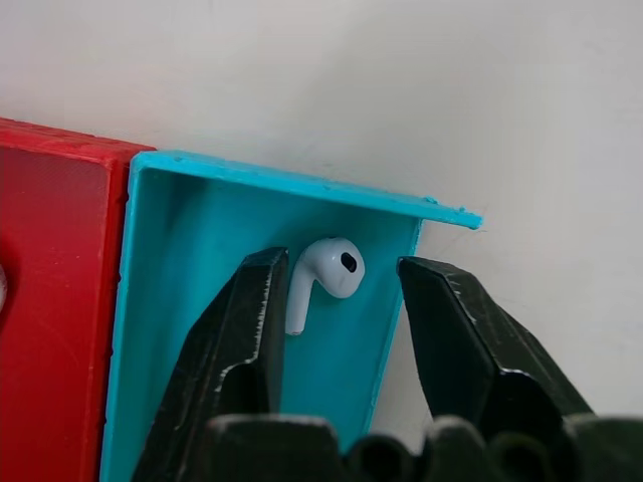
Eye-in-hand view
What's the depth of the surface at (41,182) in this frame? 92 mm
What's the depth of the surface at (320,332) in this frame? 110 mm
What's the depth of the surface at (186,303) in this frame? 104 mm
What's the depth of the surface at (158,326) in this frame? 99 mm
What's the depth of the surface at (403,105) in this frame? 104 mm
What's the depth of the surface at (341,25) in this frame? 99 mm
